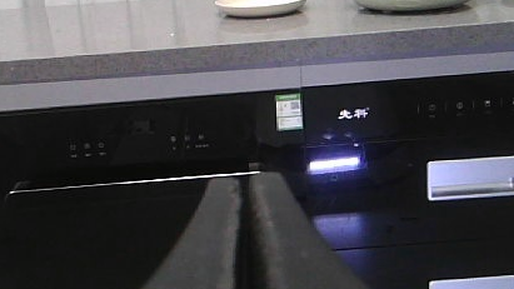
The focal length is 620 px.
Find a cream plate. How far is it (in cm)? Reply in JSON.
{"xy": [272, 3], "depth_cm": 130.7}
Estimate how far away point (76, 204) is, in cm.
107.9
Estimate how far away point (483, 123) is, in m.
1.06
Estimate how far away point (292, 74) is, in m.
1.04
